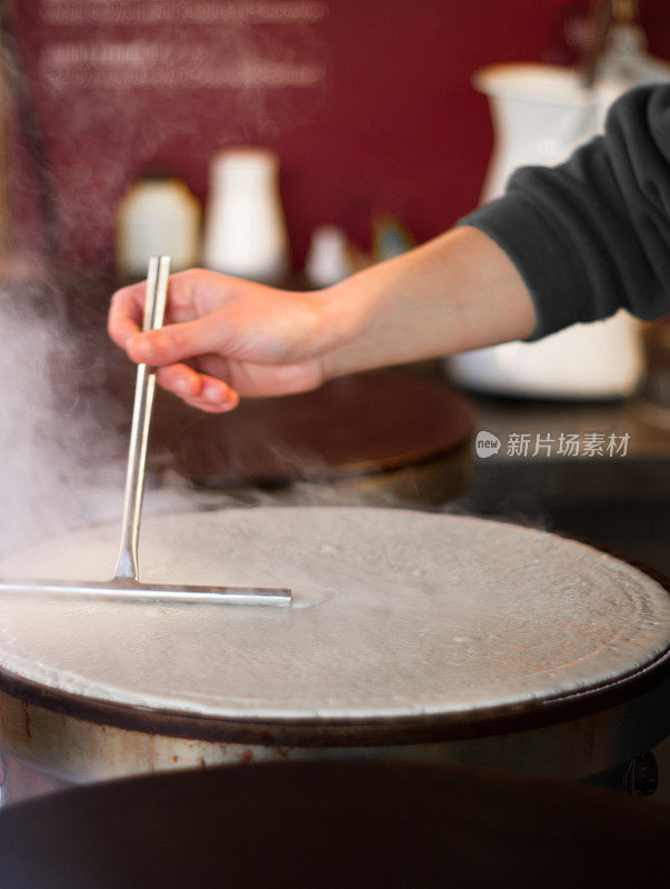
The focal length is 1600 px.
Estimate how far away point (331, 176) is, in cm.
202.3
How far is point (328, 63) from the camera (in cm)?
197.6
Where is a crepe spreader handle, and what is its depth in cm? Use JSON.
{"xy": [141, 426], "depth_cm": 92.7}
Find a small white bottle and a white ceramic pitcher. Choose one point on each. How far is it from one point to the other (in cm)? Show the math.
Small white bottle: at (246, 217), depth ~ 190.1 cm
White ceramic pitcher: at (550, 138), depth ~ 147.3 cm
Gap across the image ~ 30.3 cm
Depth gap = 190.1 - 147.3 = 42.8 cm
Distance = sqrt(gap across the image**2 + depth gap**2) = sqrt(30.3**2 + 42.8**2) = 52.4 cm
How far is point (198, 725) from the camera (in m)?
0.756
